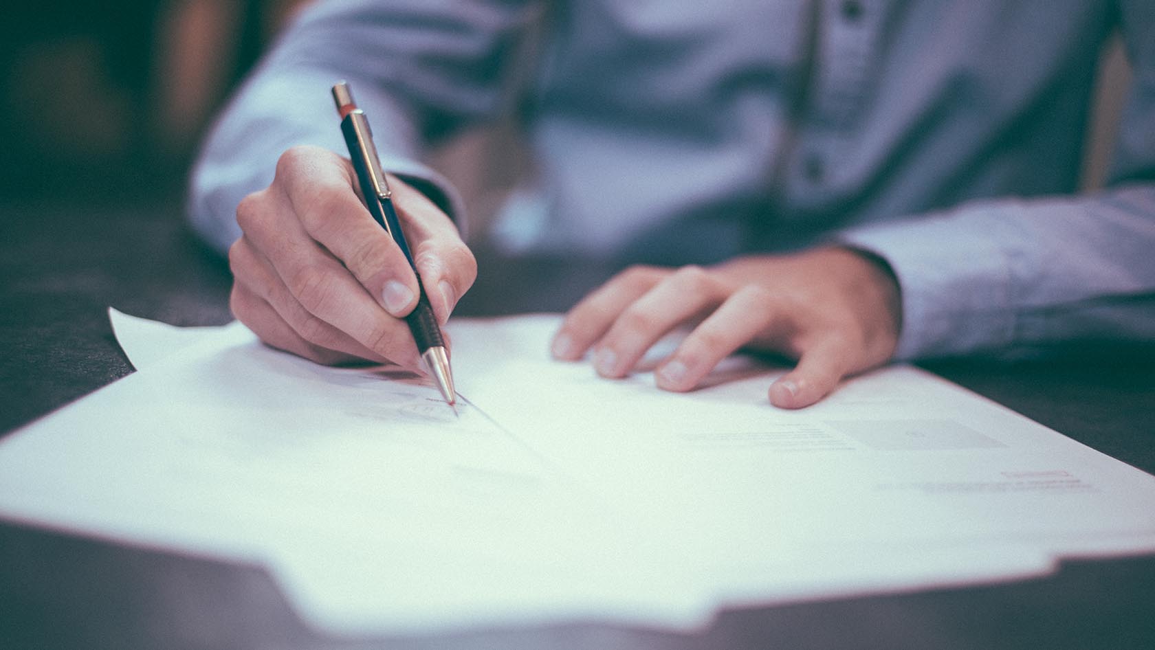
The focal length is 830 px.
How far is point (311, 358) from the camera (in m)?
0.339
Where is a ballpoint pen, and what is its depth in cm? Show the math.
Location: (393, 227)
Edges: (337, 83), (453, 402)
Span in pixels = sqrt((453 - 337)^2 + (402 - 83)^2) = 339 px
Actual span ≈ 13.2 cm
Distance from the camera = focal length * actual span / span in pixels = 830 * 13.2 / 339 = 32.3 cm
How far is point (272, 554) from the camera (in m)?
0.204
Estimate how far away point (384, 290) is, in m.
0.295
